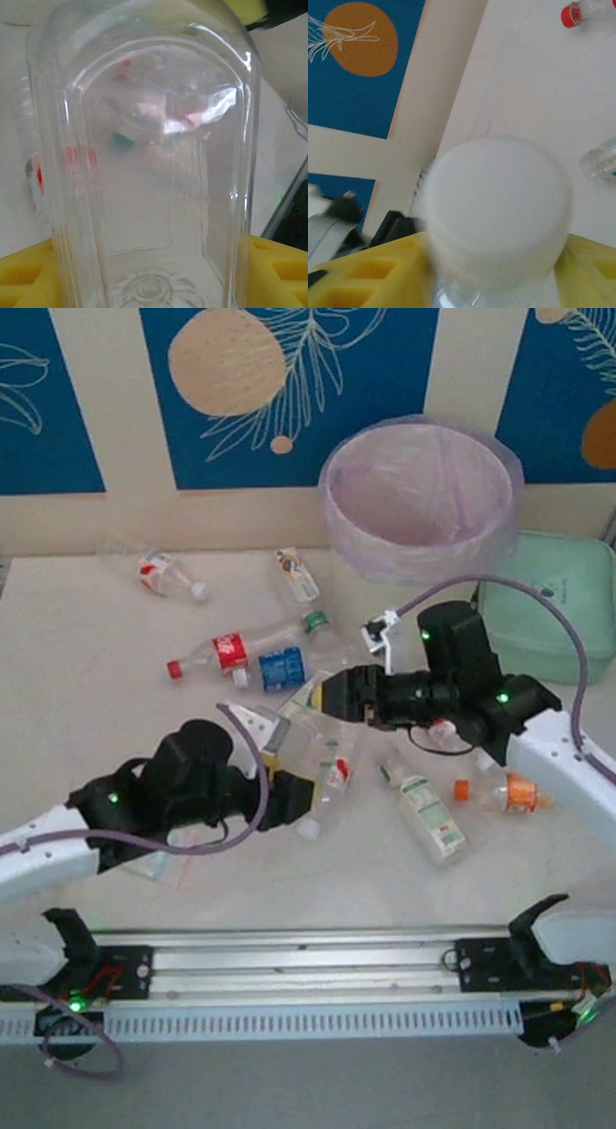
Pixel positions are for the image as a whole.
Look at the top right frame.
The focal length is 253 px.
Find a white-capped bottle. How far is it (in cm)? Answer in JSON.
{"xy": [496, 205], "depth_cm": 6.9}
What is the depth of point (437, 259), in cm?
7.5
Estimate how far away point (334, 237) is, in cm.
12.0
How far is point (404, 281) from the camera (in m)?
0.063
